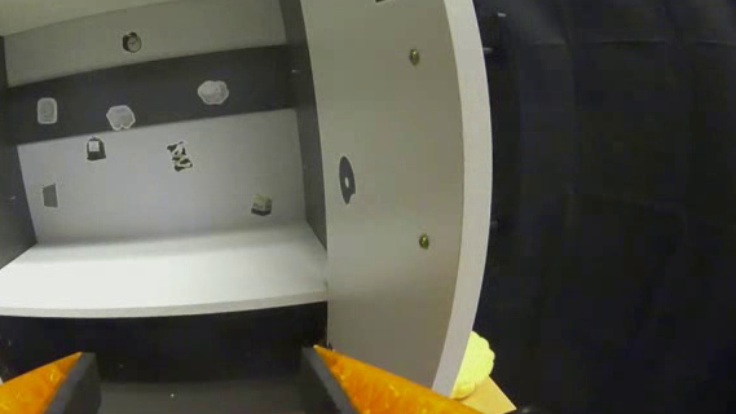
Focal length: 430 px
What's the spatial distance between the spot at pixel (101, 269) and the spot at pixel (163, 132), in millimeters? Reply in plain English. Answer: The vector from the spot at pixel (101, 269) to the spot at pixel (163, 132) has a length of 271 millimeters.
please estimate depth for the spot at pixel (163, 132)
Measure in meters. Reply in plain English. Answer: The spot at pixel (163, 132) has a depth from the camera of 0.590 meters.
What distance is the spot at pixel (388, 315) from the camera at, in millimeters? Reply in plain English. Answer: The spot at pixel (388, 315) sits 270 millimeters from the camera.
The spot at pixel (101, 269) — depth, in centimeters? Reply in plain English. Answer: In camera coordinates, the spot at pixel (101, 269) has a depth of 48.5 centimeters.
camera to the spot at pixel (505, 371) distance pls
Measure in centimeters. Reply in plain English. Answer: The depth of the spot at pixel (505, 371) is 109.9 centimeters.
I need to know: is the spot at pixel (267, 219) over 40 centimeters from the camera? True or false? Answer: True
